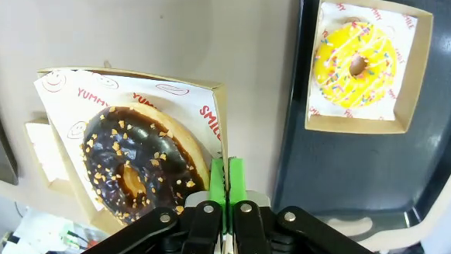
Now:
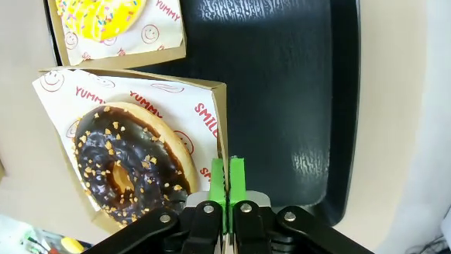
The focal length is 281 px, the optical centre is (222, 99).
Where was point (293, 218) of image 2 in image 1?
on the gripper
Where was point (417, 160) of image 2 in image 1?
hidden
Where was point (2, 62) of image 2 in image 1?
hidden
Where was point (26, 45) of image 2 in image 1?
[220, 77]
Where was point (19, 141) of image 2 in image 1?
hidden
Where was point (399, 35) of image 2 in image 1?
out of view
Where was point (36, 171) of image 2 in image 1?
hidden
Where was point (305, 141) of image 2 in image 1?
[419, 174]
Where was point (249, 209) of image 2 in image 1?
on the gripper
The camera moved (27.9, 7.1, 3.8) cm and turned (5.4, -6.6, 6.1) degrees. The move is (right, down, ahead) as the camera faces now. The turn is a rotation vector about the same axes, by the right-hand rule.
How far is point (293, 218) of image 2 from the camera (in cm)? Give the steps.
Same point in image 1: it moves with the camera, so can't triangulate
Depth by eye ~ 9.8 cm
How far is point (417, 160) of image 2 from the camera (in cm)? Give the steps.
Same point in image 1: hidden, so can't triangulate
Depth by eye ~ 113.7 cm
